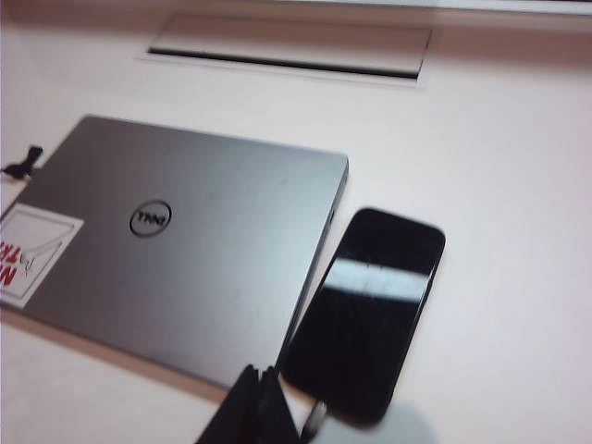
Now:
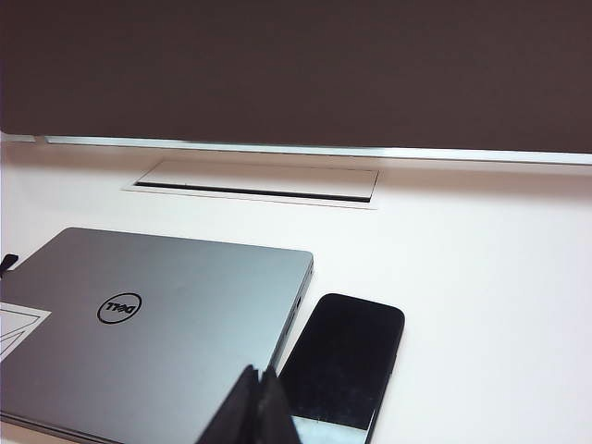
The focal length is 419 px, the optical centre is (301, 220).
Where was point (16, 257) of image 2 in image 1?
[40, 151]
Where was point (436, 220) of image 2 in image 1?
[495, 107]
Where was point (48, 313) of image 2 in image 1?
[81, 221]
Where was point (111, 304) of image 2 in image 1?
[142, 214]
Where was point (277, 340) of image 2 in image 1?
[310, 264]
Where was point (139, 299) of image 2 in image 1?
[168, 209]
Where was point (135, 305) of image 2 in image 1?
[165, 217]
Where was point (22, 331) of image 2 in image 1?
[60, 242]
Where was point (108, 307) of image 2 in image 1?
[139, 217]
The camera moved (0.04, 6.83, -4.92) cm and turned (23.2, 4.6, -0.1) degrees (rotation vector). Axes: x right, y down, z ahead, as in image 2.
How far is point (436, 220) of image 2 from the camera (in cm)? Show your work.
Match in image 1: (495, 107)
Lens distortion: small
Without the rotation = (495, 107) rotated by (-23.2, -4.6, 0.1) degrees = (451, 281)
Parallax in y = 281 − 220 = 61 px
Pixels from centre = 281 − 220 = 61 px
Depth = (focal length × move down − pixels from centre × move ahead) ÷ parallax = (419 × 6.83 − 61 × (-4.92)) ÷ 61 = (2861.77 − (-300.12)) ÷ 61 = 3161.89 ÷ 61 = 51.8 cm
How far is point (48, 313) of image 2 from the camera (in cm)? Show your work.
Match in image 1: (81, 221)
Lens distortion: small
Without the rotation = (81, 221) rotated by (-23.2, -4.6, 0.1) degrees = (13, 405)
Parallax in y = 405 − 313 = 92 px
Pixels from centre = 405 − 220 = 185 px
Depth = (focal length × move down − pixels from centre × move ahead) ÷ parallax = (419 × 6.83 − 185 × (-4.92)) ÷ 92 = (2861.77 − (-910.2)) ÷ 92 = 3771.97 ÷ 92 = 41.0 cm
